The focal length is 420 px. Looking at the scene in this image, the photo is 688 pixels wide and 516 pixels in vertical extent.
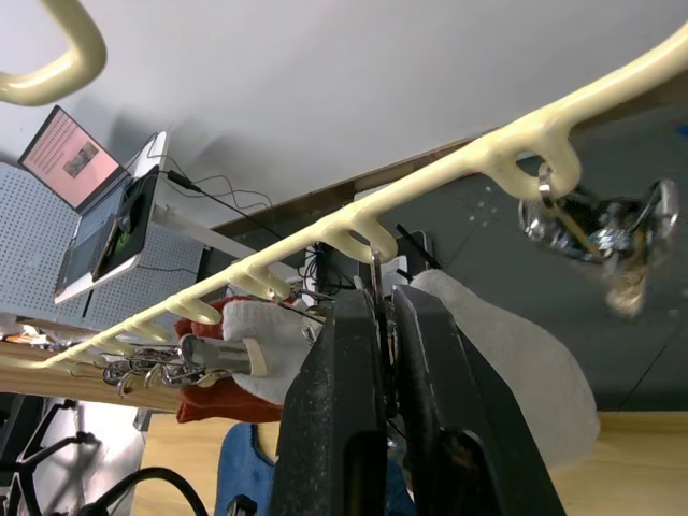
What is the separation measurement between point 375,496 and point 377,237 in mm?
58

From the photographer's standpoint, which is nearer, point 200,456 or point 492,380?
point 492,380

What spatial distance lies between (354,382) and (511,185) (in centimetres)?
5.6

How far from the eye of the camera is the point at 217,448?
0.517 meters

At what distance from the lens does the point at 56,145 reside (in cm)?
120.4

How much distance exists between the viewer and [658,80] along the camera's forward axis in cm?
7.4

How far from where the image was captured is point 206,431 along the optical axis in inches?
21.38

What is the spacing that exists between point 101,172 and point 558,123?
138.6 centimetres

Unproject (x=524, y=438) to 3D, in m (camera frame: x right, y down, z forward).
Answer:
(0.027, 0.028, 0.062)

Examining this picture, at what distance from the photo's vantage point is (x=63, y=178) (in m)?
1.270

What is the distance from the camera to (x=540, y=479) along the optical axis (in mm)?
58

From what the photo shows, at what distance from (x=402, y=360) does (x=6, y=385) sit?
516 millimetres

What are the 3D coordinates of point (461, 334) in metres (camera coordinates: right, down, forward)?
(0.022, 0.015, 0.078)

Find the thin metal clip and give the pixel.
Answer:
(376, 275)

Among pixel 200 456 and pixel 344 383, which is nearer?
pixel 344 383

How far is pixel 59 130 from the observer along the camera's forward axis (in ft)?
3.847

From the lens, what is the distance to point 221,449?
0.504 metres
